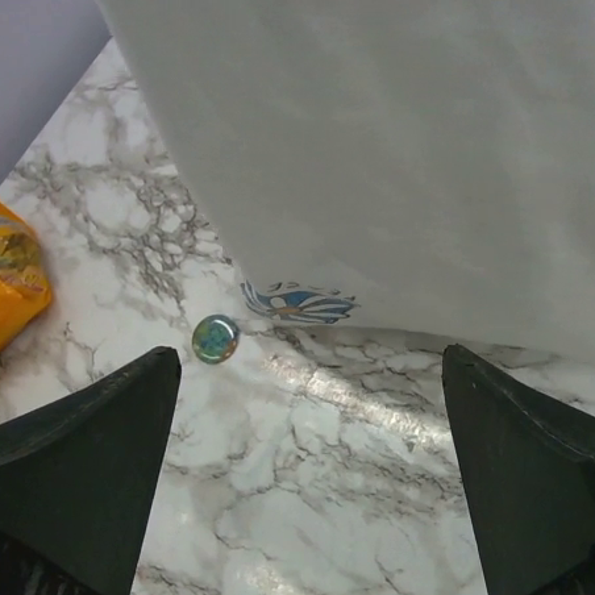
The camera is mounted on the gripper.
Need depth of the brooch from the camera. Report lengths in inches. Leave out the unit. 17.7
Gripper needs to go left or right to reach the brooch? left
